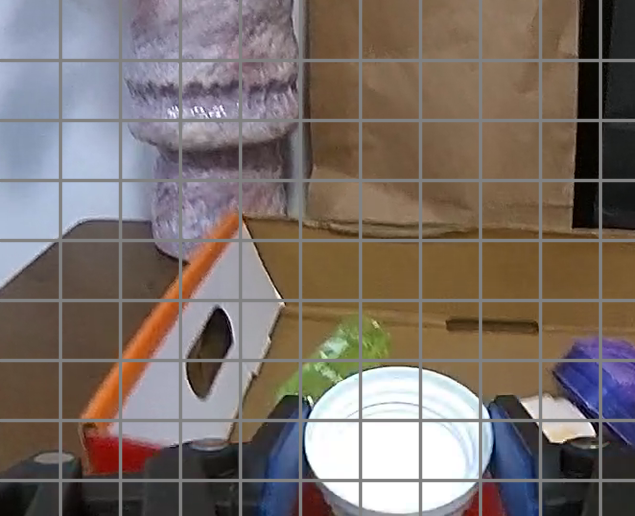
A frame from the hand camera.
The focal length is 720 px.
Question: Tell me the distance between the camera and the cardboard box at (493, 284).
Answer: 0.436 meters

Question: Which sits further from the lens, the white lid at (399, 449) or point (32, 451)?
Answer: point (32, 451)

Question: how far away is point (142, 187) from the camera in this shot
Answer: 0.657 meters

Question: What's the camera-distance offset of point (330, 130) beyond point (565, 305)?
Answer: 0.119 meters

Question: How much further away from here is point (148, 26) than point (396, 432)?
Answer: 0.334 meters

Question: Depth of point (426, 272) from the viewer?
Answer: 0.440 meters

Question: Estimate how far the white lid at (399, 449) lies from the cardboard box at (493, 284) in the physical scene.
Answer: 0.317 meters

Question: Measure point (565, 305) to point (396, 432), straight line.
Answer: 0.329 meters

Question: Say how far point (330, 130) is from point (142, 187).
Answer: 0.206 meters

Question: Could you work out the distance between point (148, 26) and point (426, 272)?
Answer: 0.253 meters

